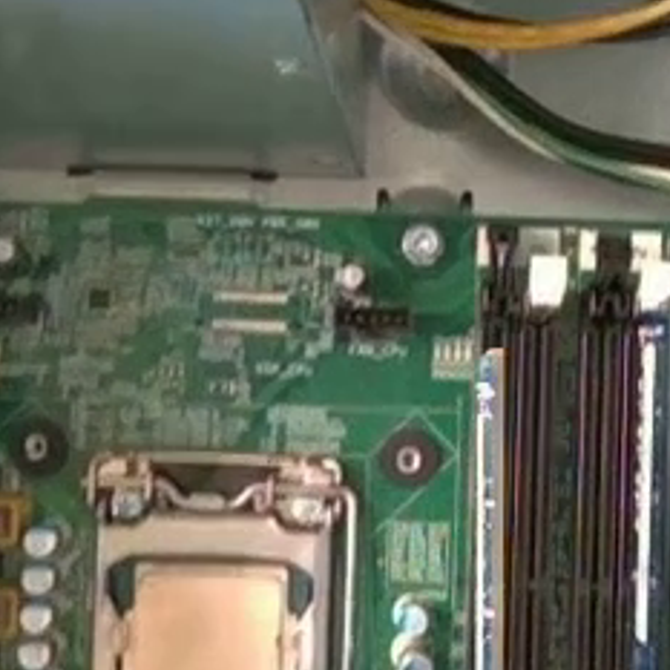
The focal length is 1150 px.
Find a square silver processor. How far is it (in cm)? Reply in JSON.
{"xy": [219, 544], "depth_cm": 22.5}
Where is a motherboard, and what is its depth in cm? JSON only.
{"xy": [79, 544], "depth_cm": 22.7}
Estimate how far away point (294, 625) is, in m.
0.22
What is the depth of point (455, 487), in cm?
22.9
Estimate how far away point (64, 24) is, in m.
0.15
